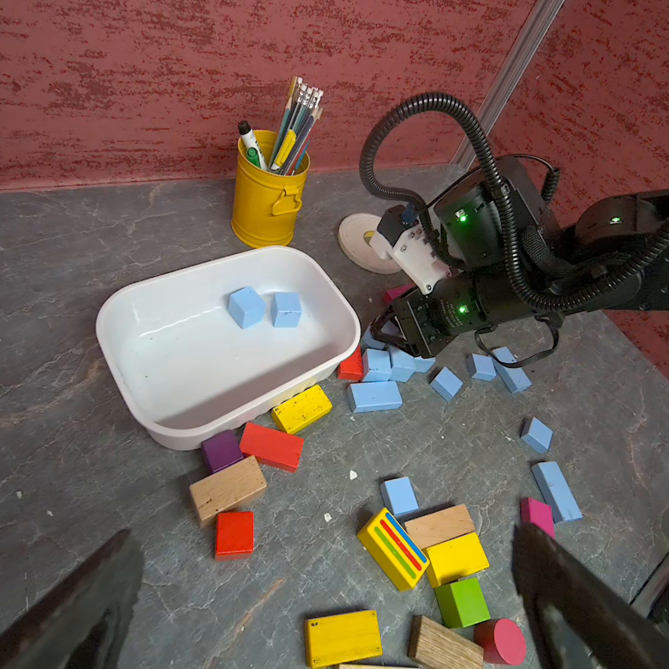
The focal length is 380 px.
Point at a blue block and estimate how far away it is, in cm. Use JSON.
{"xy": [549, 477], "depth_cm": 43.8}
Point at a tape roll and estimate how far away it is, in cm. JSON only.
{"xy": [359, 224], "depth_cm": 62.0}
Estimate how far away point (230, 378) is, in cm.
40.9
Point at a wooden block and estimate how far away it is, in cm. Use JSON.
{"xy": [233, 486], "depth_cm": 32.4}
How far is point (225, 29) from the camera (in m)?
0.47
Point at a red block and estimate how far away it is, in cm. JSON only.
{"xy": [274, 447], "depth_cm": 36.8}
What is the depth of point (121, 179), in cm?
55.6
